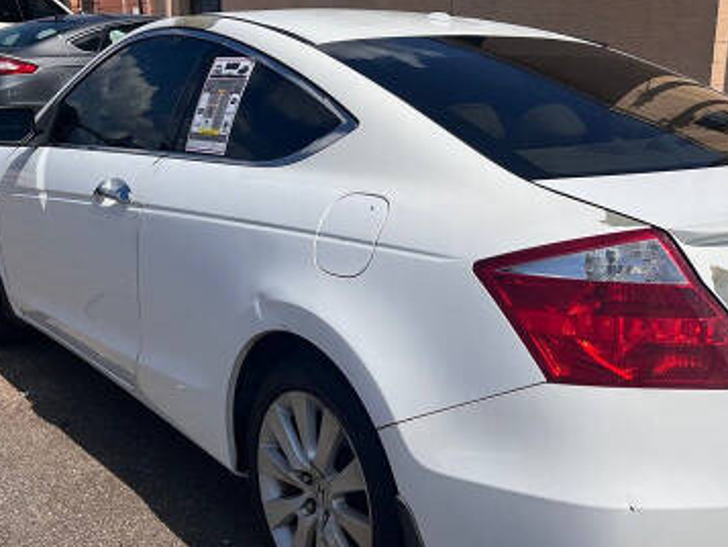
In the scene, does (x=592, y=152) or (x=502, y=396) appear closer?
(x=502, y=396)

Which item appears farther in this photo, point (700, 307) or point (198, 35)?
point (198, 35)

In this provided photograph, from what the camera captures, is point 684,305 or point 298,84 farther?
point 298,84

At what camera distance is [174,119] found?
3.44m

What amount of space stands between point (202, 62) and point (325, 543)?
1.64 m

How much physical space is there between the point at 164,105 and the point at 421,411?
1769 millimetres

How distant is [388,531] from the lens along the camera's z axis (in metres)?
2.38

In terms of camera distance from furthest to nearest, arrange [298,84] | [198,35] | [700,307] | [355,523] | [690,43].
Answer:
[690,43]
[198,35]
[298,84]
[355,523]
[700,307]

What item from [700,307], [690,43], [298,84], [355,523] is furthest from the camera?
[690,43]

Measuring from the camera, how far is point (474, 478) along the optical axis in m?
2.11

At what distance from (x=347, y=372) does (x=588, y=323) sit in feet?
2.07

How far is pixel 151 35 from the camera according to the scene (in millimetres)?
3775

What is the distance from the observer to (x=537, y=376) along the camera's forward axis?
202 cm

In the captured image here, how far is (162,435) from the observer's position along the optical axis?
13.2ft

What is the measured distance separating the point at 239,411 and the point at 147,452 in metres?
1.04

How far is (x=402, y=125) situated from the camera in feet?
8.51

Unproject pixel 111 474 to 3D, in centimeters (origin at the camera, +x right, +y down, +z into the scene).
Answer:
(-89, 71, 368)

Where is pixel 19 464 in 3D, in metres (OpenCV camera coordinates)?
(-1.23, 0.69, 3.77)

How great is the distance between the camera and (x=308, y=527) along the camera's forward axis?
270 cm

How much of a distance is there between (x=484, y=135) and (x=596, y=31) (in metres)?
9.06

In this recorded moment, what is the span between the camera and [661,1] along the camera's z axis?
404 inches

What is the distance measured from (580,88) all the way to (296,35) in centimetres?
87

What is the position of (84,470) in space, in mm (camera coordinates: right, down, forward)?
(-988, 702, 3713)
